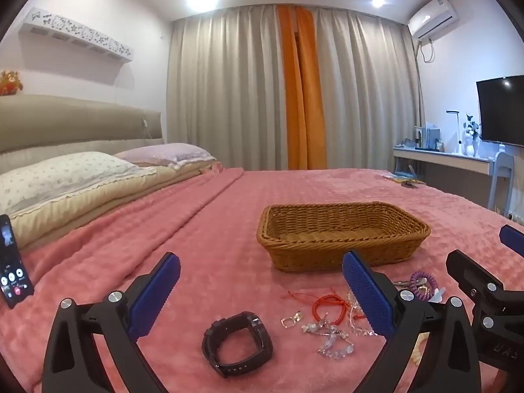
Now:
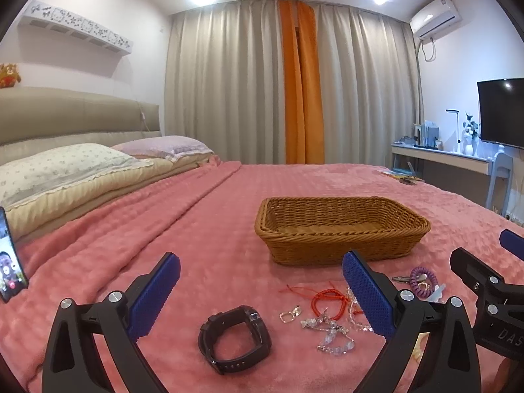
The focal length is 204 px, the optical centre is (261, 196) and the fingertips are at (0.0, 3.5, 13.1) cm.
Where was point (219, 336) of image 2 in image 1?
[222, 341]
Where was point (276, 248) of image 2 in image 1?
[278, 255]
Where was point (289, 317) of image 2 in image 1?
[290, 322]
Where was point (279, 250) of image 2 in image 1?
[281, 257]
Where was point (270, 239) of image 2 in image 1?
[272, 247]
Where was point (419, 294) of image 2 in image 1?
[419, 297]
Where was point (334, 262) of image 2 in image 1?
[335, 268]
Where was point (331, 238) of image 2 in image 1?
[332, 245]
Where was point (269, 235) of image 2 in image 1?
[271, 243]
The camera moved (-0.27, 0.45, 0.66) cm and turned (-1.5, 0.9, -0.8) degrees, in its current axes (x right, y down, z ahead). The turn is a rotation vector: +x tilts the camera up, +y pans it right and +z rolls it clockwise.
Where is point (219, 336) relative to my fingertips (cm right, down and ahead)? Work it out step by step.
In image 1: (222, 341)
Lens distortion: too large to triangulate
Depth ≈ 16.4 cm
Right of the camera ≈ -4.2 cm
Down from the camera ≈ 13.8 cm
From the fingertips = (right, down, depth) − fingertips = (-4.2, 13.8, 16.4) − (0.0, 3.5, 13.1) = (-4.2, 10.3, 3.3) cm
Between the fingers? no
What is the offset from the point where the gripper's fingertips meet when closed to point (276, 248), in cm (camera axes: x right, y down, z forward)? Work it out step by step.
In image 1: (278, 255)
Lens distortion: small
Without the rotation = (278, 255) rotated by (1.5, -0.9, 0.8) degrees = (274, 249)
Disparity in x = 274 − 276 = -2 px, too small to triangulate
Depth ≈ 26.9 cm
Right of the camera = (x − centre x) × depth ÷ focal length = (276 − 261) × 26.9 ÷ 204 = 2.0 cm
Down from the camera = (y − centre y) × depth ÷ focal length = (248 − 196) × 26.9 ÷ 204 = 6.9 cm
From the fingertips = (right, down, depth) − fingertips = (2.0, 6.9, 26.9) − (0.0, 3.5, 13.1) = (2.0, 3.4, 13.8) cm
Between the fingers? no
